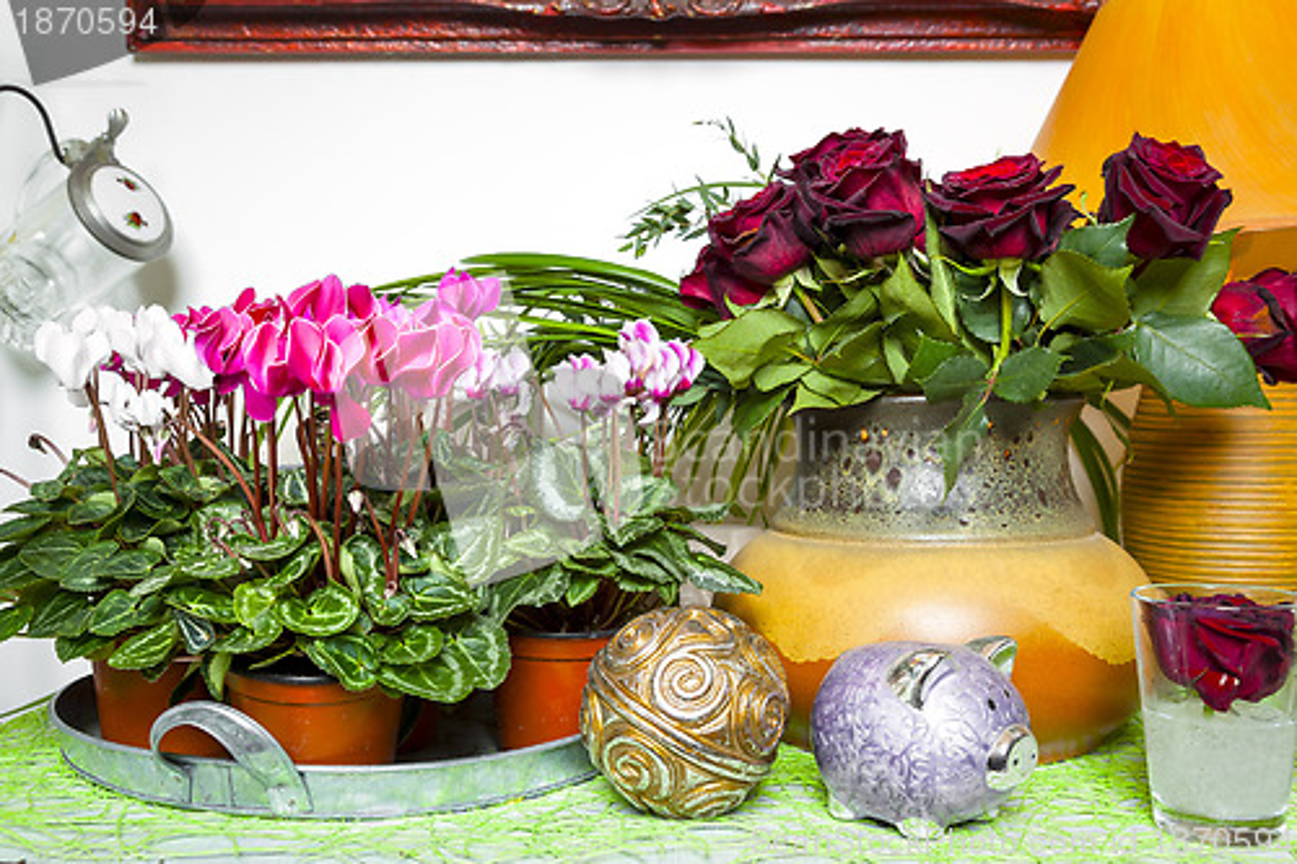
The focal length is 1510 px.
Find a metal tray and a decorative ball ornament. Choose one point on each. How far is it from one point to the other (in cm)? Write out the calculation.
Metal tray: pixel (309, 787), depth ≈ 76.1 cm
Decorative ball ornament: pixel (686, 712), depth ≈ 73.0 cm
Offset across the image ≈ 19.3 cm
Depth offset = 76.1 - 73.0 = 3.1 cm
Total distance = sqrt(offset across the image^2 + depth offset^2) = sqrt(19.3^2 + 3.1^2) = 19.5 cm
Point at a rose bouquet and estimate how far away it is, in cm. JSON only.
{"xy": [916, 289], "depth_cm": 80.8}
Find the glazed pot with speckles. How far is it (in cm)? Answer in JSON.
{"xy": [948, 561], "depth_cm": 83.3}
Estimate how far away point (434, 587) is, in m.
0.790
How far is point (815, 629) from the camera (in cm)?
84.1
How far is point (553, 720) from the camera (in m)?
0.845
